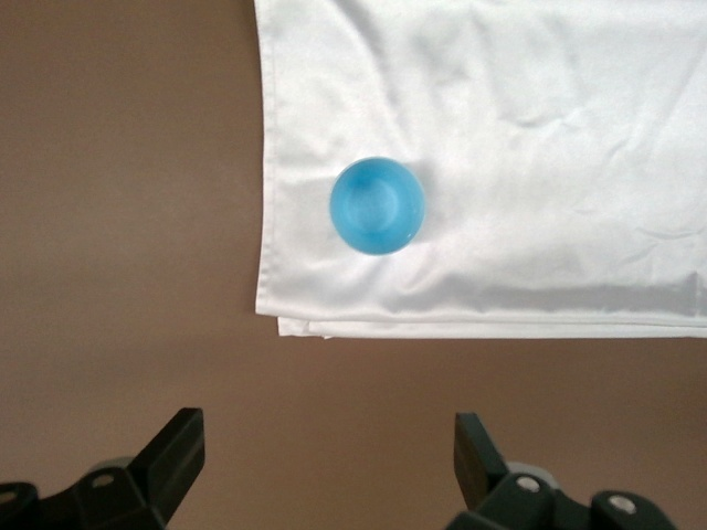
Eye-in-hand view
### For a grab at the centre of this view, which way should the robot correct to get the white cloth at (546, 120), left or right?
Right

### Moving the white cloth at (546, 120) away from the photo's centre by pushing: which side is the pusher on, right or left?
Left

